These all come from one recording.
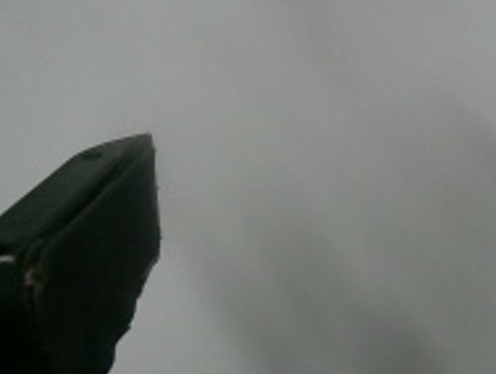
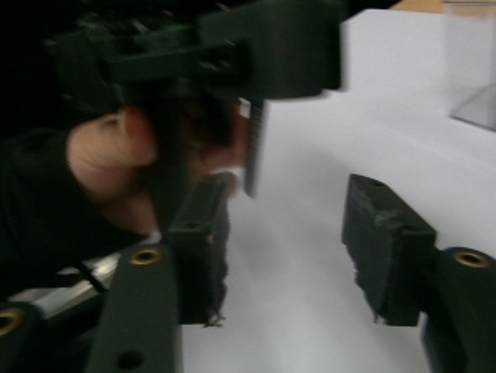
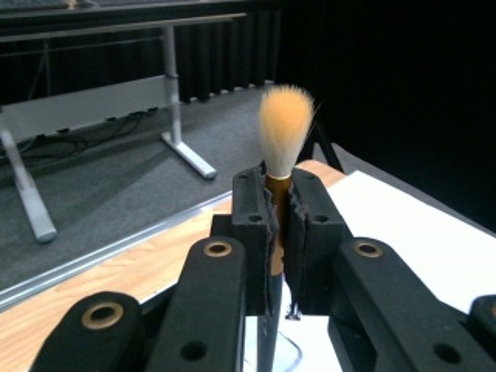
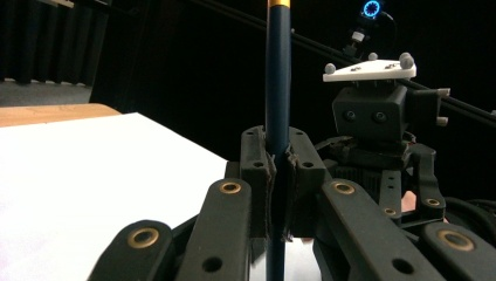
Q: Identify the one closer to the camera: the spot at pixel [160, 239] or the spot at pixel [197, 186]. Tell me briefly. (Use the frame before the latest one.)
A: Going with the spot at pixel [160, 239].
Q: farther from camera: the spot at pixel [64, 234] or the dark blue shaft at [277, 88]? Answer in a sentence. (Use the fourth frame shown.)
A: The spot at pixel [64, 234], it's more distant.
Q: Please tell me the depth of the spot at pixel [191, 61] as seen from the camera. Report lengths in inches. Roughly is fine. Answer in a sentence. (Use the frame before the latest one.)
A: Its depth is about 87 inches.
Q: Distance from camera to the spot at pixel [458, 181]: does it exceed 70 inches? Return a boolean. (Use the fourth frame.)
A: False
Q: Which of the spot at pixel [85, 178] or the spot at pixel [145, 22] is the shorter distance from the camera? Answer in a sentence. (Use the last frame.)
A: It looks like the spot at pixel [85, 178] is nearer.
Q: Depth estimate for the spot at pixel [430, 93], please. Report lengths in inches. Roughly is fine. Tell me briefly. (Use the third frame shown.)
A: Maybe 40 inches.
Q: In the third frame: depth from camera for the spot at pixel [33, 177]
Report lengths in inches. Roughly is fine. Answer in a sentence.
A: It's 63 inches away.
